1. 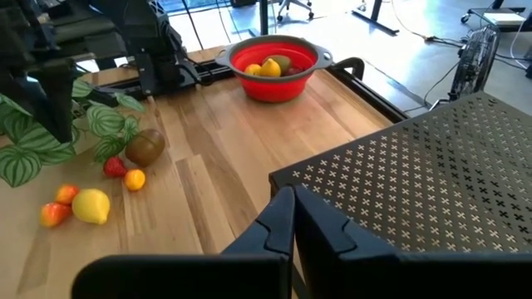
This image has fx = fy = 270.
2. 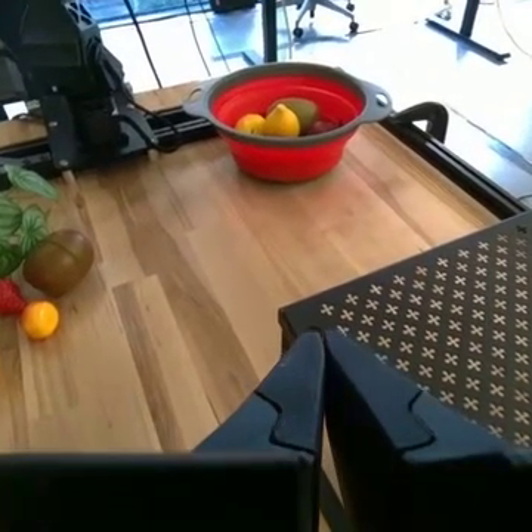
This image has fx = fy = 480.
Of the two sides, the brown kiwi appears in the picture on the left.
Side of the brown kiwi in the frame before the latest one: left.
